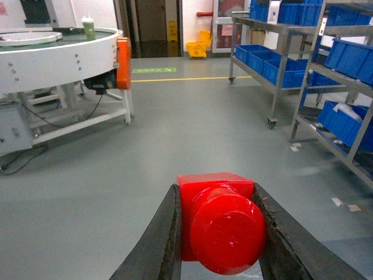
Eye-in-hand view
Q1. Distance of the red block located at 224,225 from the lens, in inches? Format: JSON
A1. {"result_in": 2.8}

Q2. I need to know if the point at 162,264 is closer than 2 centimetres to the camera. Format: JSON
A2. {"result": false}

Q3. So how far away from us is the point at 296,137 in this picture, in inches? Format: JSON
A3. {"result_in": 85.2}

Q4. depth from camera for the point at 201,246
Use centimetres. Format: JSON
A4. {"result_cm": 7.2}

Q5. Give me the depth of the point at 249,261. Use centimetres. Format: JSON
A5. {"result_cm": 7.4}

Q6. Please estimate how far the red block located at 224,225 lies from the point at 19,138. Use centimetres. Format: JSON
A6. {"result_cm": 201.7}

